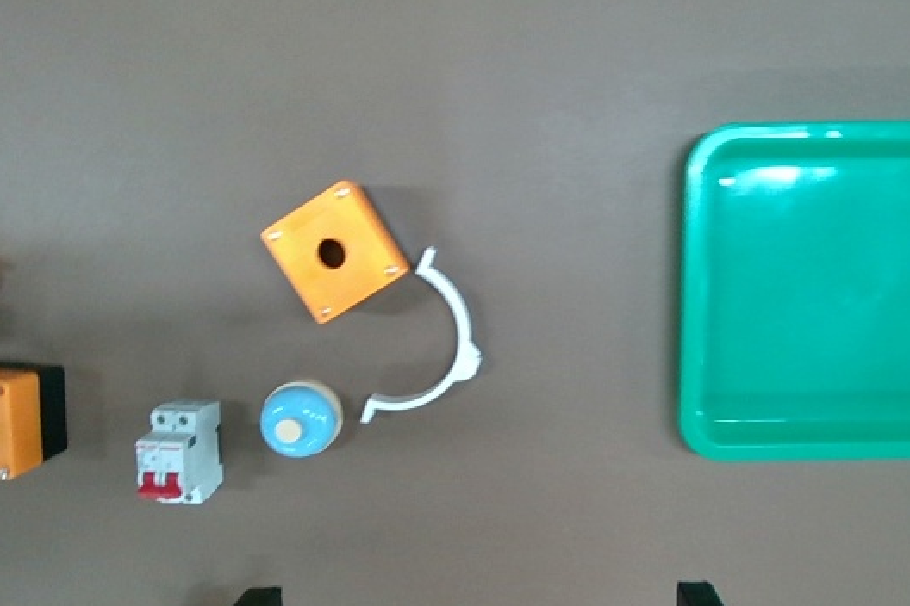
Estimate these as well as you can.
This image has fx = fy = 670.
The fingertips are 0.39 m off the tabletop.
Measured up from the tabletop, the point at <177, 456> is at 0.06 m.
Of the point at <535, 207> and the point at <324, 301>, the point at <535, 207> is lower.
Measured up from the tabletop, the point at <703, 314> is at 0.02 m.
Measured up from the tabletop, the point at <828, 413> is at 0.00 m.
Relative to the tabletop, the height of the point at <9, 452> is 0.06 m.
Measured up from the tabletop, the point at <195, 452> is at 0.05 m.
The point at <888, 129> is 0.03 m above the tabletop.
